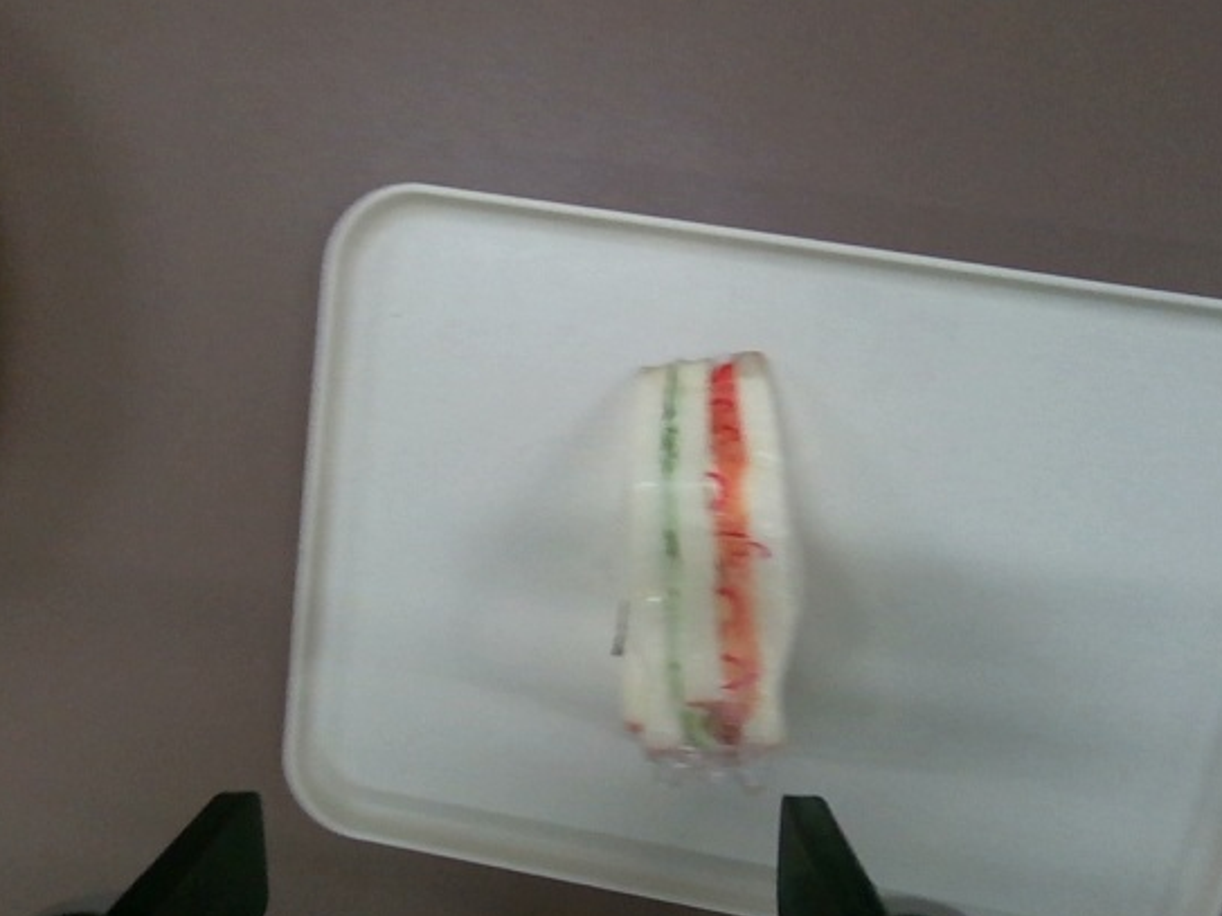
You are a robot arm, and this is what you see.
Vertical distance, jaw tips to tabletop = 18.9 cm.
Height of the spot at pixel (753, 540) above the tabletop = 7.5 cm.
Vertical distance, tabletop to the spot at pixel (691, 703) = 9.6 cm.
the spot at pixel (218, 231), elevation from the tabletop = 0.0 cm.
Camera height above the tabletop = 33.7 cm.
